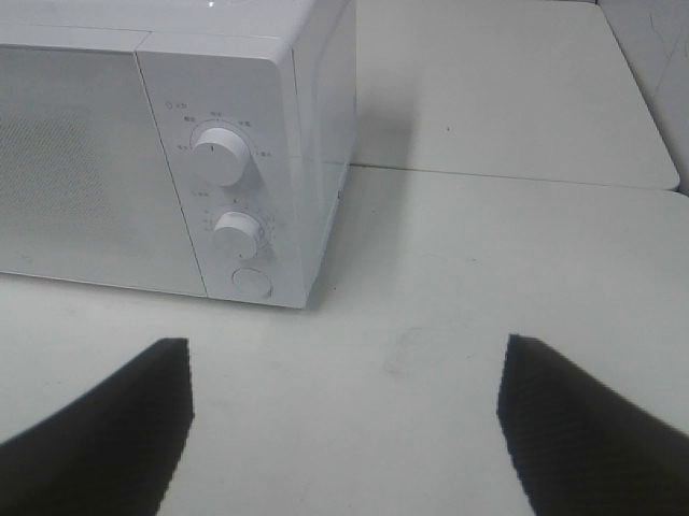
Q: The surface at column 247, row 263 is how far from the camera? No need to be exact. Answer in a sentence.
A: The camera is 46 cm from the surface at column 247, row 263.
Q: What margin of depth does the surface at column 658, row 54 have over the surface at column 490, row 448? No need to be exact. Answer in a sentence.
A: It's 35 cm farther away.
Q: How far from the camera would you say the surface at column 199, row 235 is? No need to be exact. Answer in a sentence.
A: The surface at column 199, row 235 sits about 44 cm away.
